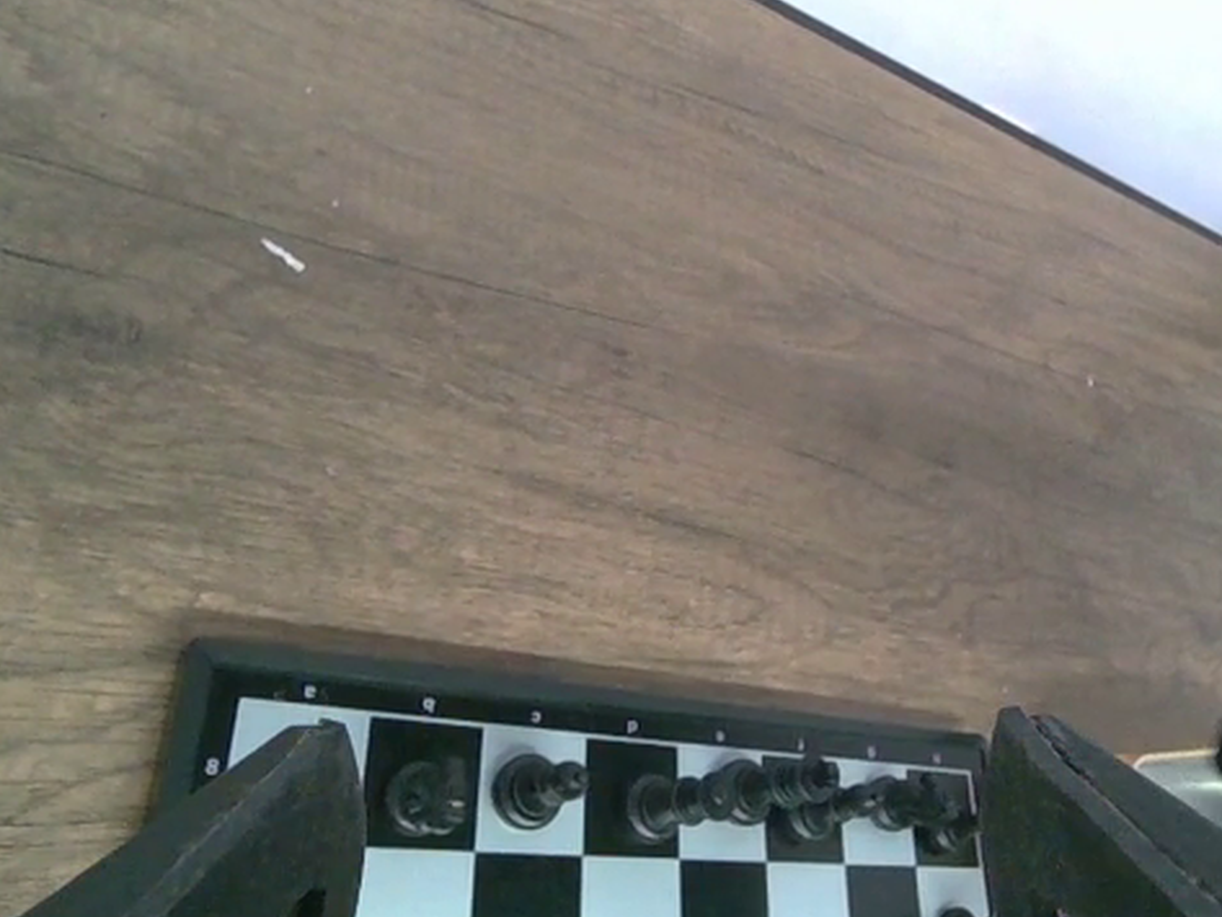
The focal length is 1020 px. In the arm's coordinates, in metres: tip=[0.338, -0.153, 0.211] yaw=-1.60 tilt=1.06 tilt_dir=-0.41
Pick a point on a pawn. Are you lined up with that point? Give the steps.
Pawn: pixel (530, 789)
Spot straight below the gripper: (224, 900)
Error right in the picture ≈ 0.067 m
Error up in the picture ≈ 0.028 m
Picture right, in the arm's axes = (cos(yaw), sin(yaw)) = (cos(-1.60), sin(-1.60)) = (-0.029, -1.000)
Picture up, in the arm's axes = (-sin(yaw), cos(yaw)) = (1.000, -0.029)
Move = error right × picture right + error up × picture up = 0.067 × (-0.029, -1.000) + 0.028 × (1.000, -0.029) = (0.026, -0.068) m
New position = tip + move = (0.338, -0.153) + (0.026, -0.068) = (0.364, -0.221) m
Length of the move = √(0.026² + (-0.068)²) = 0.073 m
Lined up (within 0.02 m)? 0.073 ≥ 0.02, so no
